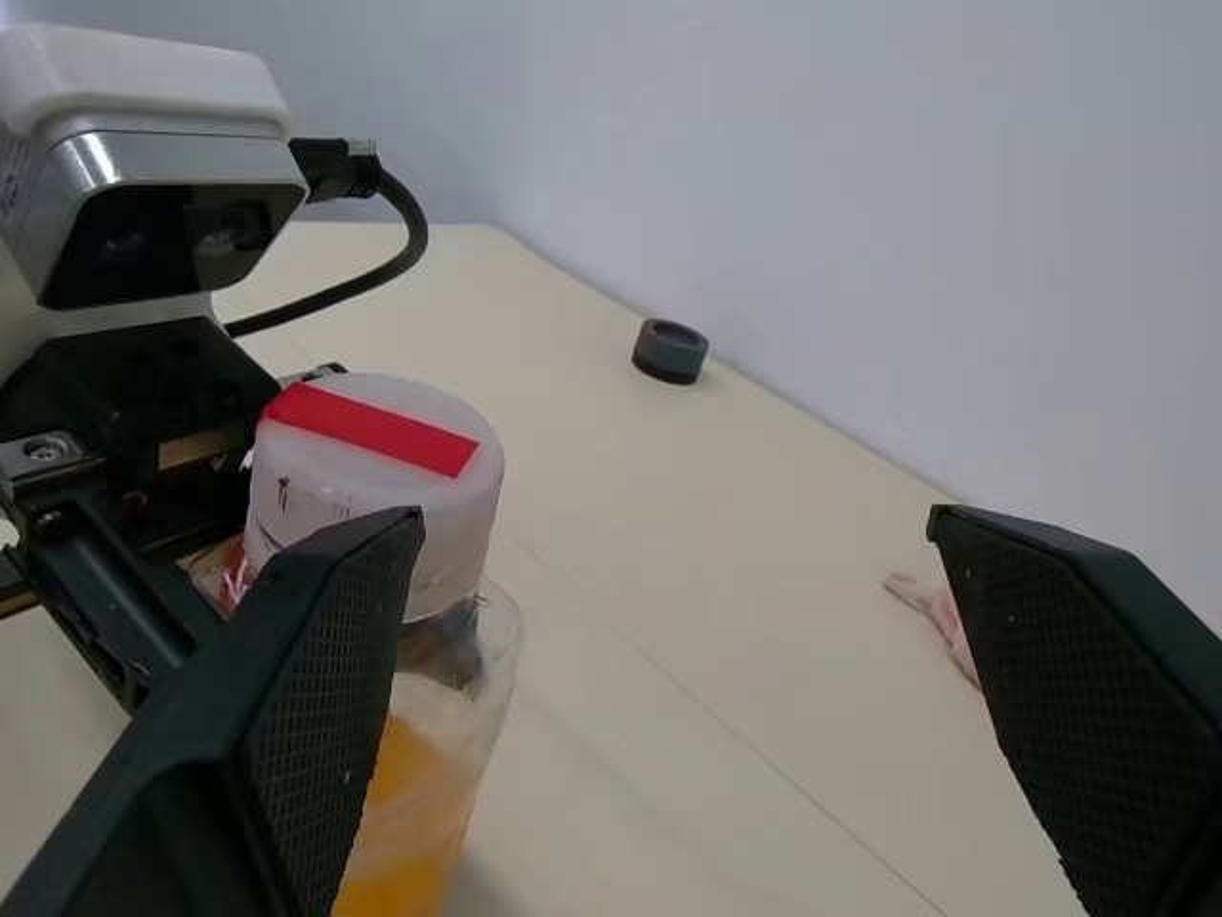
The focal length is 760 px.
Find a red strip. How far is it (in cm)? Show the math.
Position in the image: (312, 409)
Edge pixels: (276, 398), (468, 460)
Span in pixels = √((468 − 276)² + (460 − 398)²) = 202 px
True span ≈ 3.1 cm
Distance from the camera = focal length × true span ÷ span in pixels = 760 × 3.1 ÷ 202 = 11.7 cm
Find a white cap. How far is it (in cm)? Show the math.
Position in the image: (312, 482)
Edge pixels: (253, 467), (492, 518)
Span in pixels = √((492 − 253)² + (518 − 467)²) = 244 px
True span ≈ 3.5 cm
Distance from the camera = focal length × true span ÷ span in pixels = 760 × 3.5 ÷ 244 = 10.9 cm
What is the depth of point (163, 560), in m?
0.134
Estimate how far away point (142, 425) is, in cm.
12.9
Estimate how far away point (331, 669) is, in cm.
7.2
